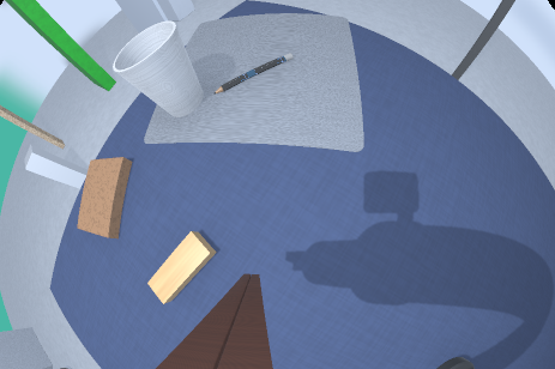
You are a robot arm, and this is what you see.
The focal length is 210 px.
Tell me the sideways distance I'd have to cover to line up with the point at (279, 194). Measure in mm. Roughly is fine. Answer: right 20mm
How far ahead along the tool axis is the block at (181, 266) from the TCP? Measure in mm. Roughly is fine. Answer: 58mm
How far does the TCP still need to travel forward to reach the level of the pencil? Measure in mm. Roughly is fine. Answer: 113mm
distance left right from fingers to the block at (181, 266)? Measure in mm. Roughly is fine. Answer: left 80mm
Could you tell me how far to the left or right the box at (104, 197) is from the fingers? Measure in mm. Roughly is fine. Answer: left 213mm
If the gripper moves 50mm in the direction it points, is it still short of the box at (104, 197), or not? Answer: yes
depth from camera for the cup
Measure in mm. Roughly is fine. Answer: 158mm
